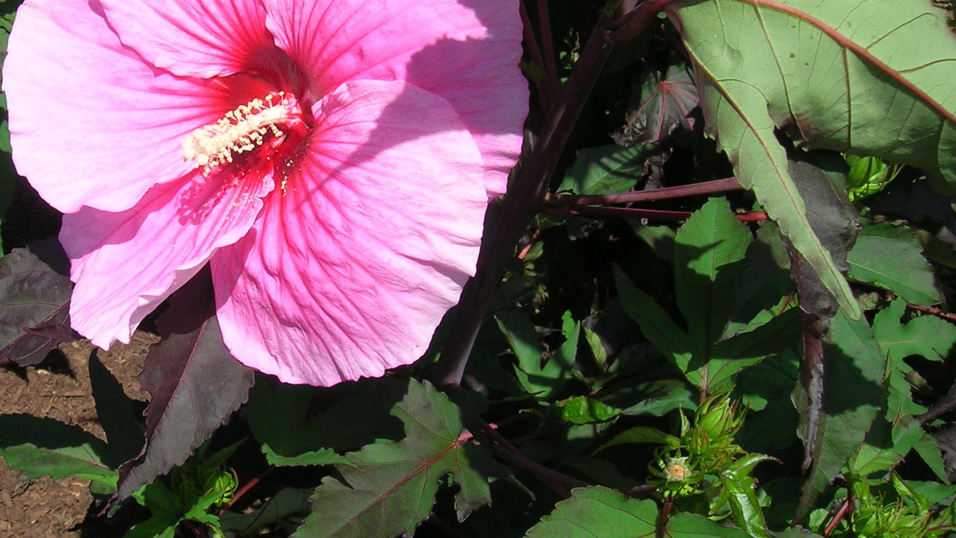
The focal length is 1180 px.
Checking the pink petal located at (403, 7) against the small green leaflet located at (388, 486), the farther from the camera turns out to be the small green leaflet.
